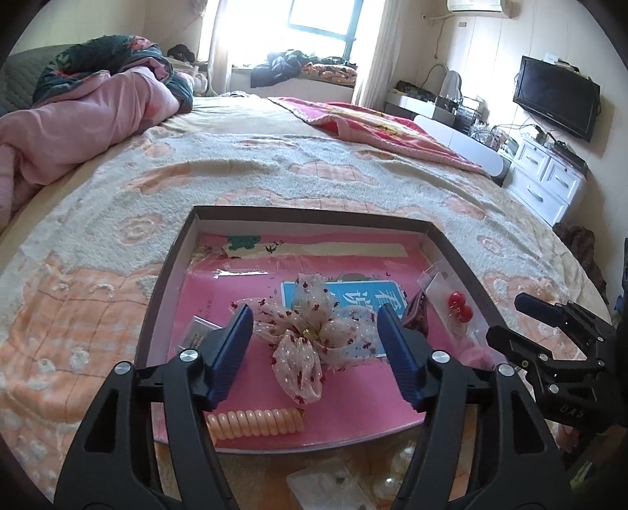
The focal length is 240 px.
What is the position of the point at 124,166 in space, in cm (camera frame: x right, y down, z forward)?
(-38.0, -16.7, 35.4)

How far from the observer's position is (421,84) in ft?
7.41

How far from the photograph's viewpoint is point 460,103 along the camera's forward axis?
172.7cm

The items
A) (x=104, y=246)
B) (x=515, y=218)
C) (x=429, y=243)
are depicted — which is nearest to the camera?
(x=104, y=246)

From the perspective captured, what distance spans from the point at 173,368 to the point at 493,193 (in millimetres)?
928

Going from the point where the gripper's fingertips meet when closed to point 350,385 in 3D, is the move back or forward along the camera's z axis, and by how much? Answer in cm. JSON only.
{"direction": "forward", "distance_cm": 2.5}

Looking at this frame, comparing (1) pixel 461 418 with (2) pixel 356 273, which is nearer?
(1) pixel 461 418

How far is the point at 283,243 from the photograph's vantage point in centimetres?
26.6

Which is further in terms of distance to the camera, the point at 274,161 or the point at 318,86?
the point at 318,86

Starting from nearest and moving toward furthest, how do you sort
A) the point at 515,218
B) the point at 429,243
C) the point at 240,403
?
the point at 240,403 → the point at 429,243 → the point at 515,218

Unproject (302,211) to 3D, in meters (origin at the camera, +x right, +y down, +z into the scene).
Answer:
(-0.012, -0.042, 0.266)

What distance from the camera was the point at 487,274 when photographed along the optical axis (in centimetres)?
29.5

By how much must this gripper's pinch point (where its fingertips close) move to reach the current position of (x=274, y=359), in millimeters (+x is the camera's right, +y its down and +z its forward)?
(-24, 33, 8)

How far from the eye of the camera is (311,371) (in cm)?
13.2

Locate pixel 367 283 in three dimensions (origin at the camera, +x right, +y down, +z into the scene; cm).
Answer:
(5.5, 3.4, 23.8)

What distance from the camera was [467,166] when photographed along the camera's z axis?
78.9cm

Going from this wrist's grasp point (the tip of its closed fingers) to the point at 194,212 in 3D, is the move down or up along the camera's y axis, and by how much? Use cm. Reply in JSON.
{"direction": "up", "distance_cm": 7.5}

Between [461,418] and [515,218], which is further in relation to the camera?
[515,218]

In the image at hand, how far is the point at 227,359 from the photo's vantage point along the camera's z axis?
0.260 ft

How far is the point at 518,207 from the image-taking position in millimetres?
636

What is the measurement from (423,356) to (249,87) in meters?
2.74

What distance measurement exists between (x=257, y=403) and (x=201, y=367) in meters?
0.09

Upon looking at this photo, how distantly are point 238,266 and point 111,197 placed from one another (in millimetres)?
274

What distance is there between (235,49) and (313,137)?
2299 mm

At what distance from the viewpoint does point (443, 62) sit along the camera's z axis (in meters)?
1.85

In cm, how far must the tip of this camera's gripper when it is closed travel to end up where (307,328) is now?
3.5

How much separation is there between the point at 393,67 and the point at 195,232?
9.890 feet
